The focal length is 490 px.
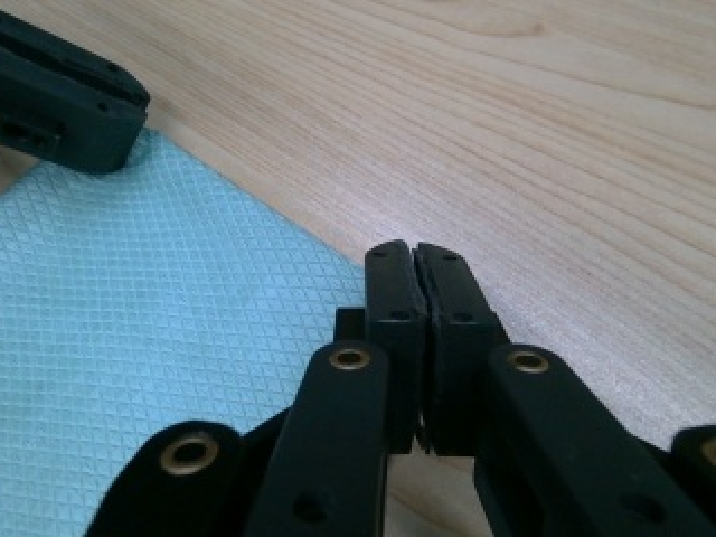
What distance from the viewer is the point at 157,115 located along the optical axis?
15.9 cm

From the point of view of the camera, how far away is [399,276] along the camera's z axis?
85mm

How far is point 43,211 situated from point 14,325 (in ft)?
0.110

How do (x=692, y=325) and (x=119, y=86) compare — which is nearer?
(x=692, y=325)

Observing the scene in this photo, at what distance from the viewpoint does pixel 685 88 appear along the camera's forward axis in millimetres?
136

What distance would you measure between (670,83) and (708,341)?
7.8 centimetres

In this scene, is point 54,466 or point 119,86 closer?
point 54,466

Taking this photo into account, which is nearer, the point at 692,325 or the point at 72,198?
the point at 692,325

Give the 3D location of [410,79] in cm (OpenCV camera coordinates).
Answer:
(1.7, -5.9, 15.2)

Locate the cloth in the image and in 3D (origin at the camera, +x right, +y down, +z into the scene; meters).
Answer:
(99, 336), at (-0.064, 0.017, 0.122)

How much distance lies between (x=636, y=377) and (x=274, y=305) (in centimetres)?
8.3

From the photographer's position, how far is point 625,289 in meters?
0.111

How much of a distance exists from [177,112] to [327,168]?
57 millimetres

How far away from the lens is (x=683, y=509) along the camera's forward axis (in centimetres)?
4.4

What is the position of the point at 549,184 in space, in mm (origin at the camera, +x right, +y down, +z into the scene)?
(51, -22, 127)

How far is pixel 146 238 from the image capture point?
0.437 feet

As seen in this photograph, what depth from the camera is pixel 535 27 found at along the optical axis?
0.507ft

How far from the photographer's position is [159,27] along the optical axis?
181 mm
